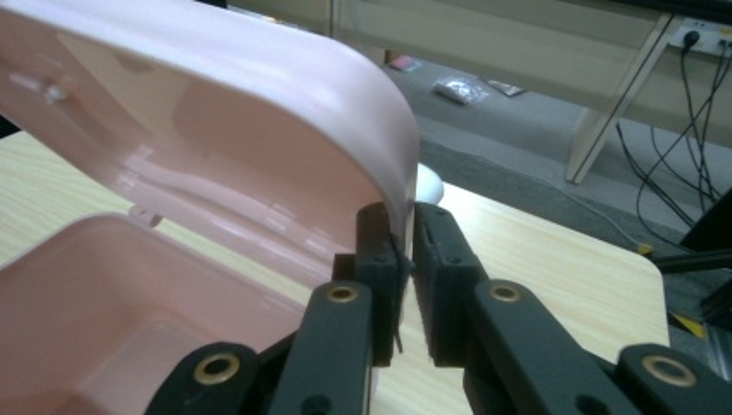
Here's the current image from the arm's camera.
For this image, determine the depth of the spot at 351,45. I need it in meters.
1.675 meters
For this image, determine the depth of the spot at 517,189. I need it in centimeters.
148.6 centimeters
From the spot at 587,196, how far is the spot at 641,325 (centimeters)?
128.7 centimeters
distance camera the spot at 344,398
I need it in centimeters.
4.7 centimeters
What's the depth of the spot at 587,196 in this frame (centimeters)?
148.4 centimeters
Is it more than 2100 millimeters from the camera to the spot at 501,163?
no
